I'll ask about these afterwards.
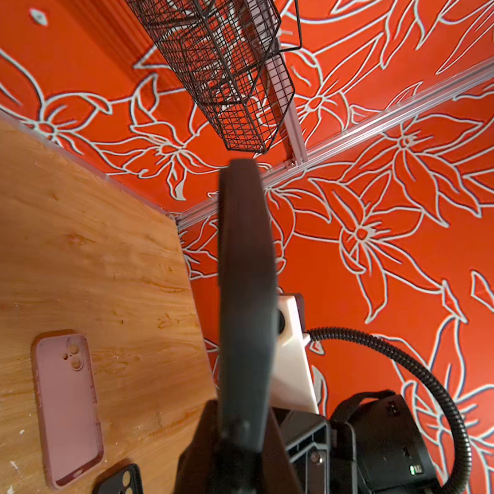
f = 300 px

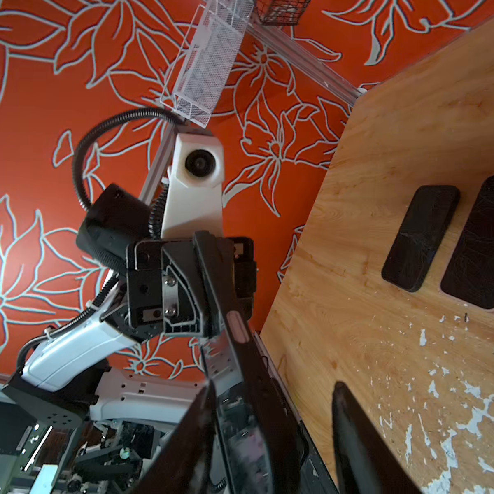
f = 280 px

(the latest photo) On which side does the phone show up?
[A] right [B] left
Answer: A
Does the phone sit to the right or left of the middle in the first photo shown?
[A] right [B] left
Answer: B
